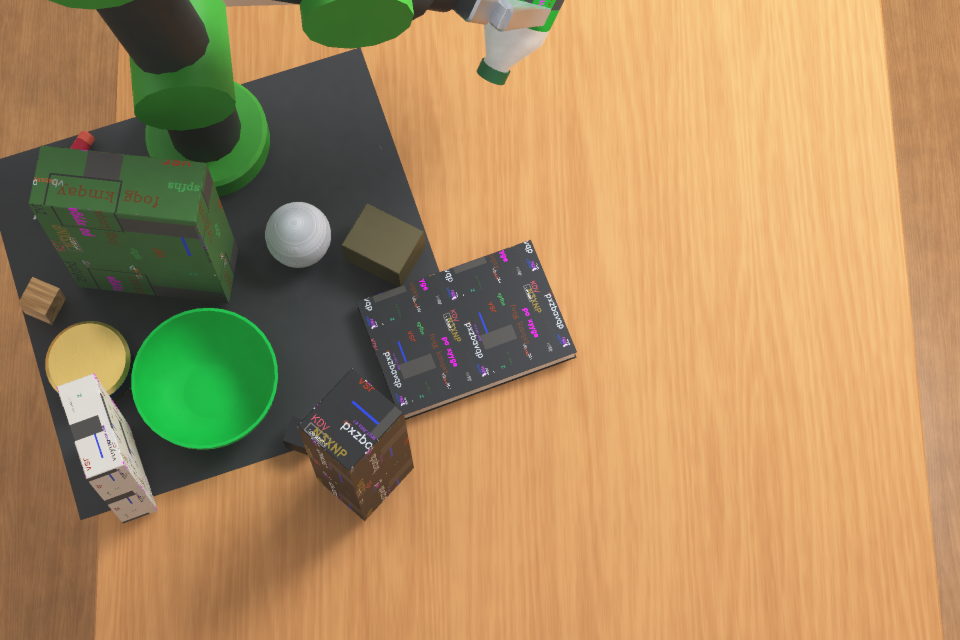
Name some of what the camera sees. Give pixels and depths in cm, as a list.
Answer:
- box (135, 223): 183.7 cm

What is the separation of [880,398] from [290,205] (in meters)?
0.621

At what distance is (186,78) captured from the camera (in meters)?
1.839

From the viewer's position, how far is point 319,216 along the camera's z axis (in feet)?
6.560

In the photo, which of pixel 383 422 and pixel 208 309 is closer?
pixel 383 422

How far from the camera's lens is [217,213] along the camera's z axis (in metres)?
1.914

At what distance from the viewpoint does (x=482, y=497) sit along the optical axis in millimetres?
1959

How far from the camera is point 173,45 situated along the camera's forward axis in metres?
1.802

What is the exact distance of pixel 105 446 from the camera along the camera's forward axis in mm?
1796

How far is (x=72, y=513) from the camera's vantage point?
275.7 cm

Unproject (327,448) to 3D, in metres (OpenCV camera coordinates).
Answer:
(-0.136, 0.114, 1.774)

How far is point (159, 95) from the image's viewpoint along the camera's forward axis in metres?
1.848

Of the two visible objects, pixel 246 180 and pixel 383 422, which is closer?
pixel 383 422

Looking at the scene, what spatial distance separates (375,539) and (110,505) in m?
0.258

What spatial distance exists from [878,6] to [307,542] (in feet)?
2.725

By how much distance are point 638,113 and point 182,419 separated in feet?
1.871

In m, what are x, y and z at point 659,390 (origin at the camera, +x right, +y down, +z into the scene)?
(0.180, 0.071, 1.992)

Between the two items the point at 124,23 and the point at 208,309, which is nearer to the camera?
the point at 124,23
